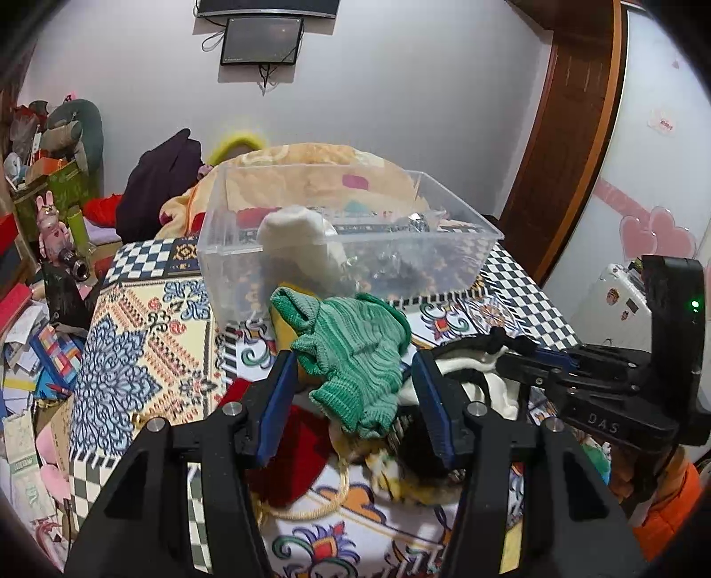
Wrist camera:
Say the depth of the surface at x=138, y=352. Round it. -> About 16cm.
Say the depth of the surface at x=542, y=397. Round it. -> About 18cm.
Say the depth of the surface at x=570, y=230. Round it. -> About 105cm.
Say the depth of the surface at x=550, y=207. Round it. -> About 163cm.
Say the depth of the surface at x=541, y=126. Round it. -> About 155cm.
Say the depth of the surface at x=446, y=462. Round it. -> About 6cm.
